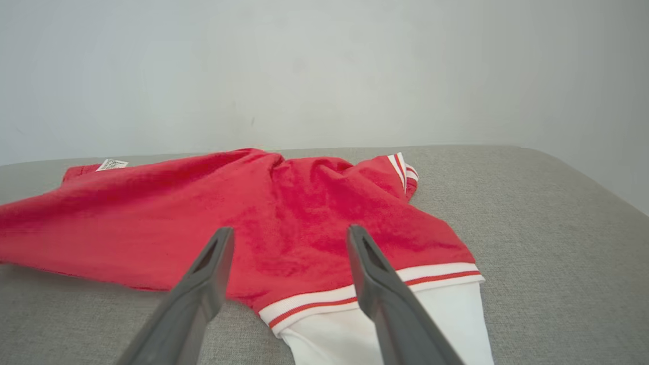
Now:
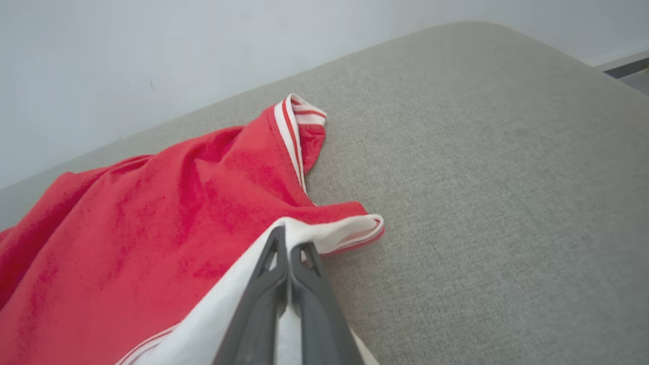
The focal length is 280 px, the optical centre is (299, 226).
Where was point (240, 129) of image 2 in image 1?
[350, 164]
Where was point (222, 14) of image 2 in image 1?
[333, 90]
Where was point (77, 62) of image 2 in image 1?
[210, 87]
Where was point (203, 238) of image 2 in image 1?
[313, 226]
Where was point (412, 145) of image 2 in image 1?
[485, 213]
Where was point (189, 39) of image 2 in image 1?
[301, 100]
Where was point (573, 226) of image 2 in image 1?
[613, 297]
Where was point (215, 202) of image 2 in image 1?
[332, 202]
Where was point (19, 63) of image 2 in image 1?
[166, 72]
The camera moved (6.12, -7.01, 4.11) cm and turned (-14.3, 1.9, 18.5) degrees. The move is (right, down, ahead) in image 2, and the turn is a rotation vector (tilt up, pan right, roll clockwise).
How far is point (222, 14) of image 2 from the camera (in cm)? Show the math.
In image 1: (333, 90)
Lens distortion: small
Corrected for the turn = (333, 90) rotated by (14.3, -1.9, -18.5) degrees = (264, -13)
Shift in x = 264 - 222 = 42 px
Pixels from centre = 264 - 299 = -35 px
Depth = (focal length * move right - pixels from centre * move ahead) / shift = (280 * 6.12 - (-35) * 4.11) / 42 = (1713.6 - (-143.85)) / 42 = 1857.45 / 42 = 44.2 cm
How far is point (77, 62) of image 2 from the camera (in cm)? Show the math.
In image 1: (210, 87)
Lens distortion: too large to triangulate
Estimated depth ~ 44.4 cm
